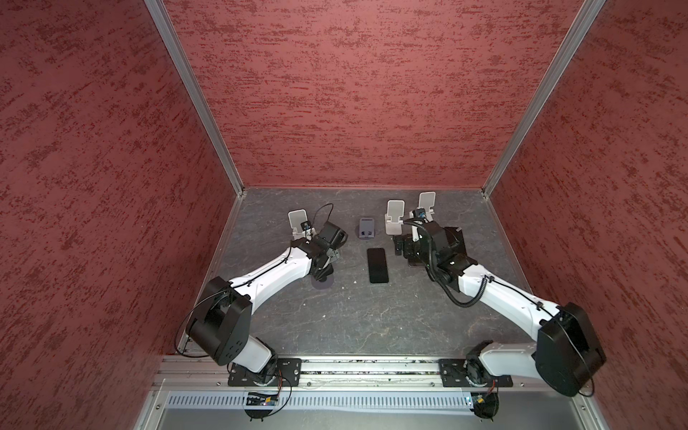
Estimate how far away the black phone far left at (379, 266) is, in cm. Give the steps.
Opposite edges: (379, 250), (379, 282)
True span ≈ 12.6 cm
Span in pixels = 282 - 250 = 32 px
Focal length ≈ 260 px
Distance = focal length * true span / span in pixels = 260 * 12.6 / 32 = 102.4 cm
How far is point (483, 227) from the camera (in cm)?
110.5
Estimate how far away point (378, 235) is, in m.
1.068
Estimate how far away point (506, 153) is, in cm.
108.4
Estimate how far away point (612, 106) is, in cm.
67.8
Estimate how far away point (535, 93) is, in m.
0.906
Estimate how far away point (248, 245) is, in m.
1.037
